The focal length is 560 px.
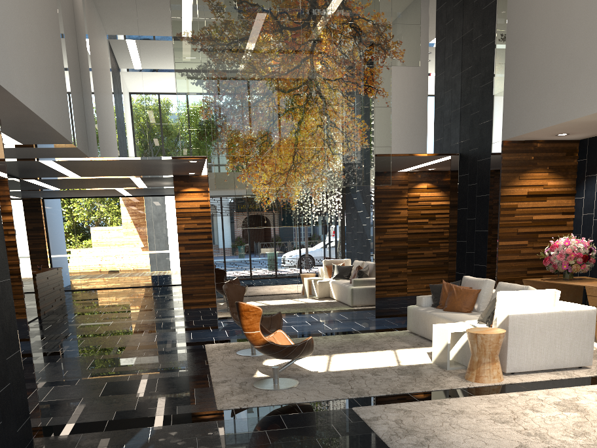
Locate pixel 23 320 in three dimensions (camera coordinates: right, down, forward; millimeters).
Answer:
(-2251, 773, 4543)

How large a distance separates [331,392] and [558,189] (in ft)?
18.8

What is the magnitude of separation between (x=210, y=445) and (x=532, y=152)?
7106 millimetres

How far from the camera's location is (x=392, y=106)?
10.1 metres

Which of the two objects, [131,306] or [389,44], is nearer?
[389,44]

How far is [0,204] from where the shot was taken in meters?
4.39

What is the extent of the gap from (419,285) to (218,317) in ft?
18.6

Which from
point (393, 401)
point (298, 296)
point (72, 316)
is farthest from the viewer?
point (72, 316)

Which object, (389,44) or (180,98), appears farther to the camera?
(389,44)

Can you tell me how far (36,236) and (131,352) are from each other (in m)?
11.0

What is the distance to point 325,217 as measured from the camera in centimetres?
893

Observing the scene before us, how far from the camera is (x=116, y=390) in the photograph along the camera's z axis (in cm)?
576

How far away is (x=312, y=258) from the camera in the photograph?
9816 mm

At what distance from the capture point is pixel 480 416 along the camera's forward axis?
451 cm

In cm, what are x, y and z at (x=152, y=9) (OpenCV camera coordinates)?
(-219, -312, 941)

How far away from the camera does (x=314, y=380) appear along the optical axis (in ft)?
19.2

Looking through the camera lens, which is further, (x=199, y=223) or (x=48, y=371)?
(x=199, y=223)

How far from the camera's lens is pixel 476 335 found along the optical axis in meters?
5.60

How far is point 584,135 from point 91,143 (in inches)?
291

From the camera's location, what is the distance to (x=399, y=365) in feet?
21.1

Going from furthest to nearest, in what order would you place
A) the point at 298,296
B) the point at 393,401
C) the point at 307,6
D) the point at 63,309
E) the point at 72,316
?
the point at 63,309 > the point at 72,316 > the point at 298,296 > the point at 307,6 > the point at 393,401

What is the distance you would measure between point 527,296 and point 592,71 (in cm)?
286

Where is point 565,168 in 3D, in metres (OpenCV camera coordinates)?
(4.13, -0.83, 9.22)
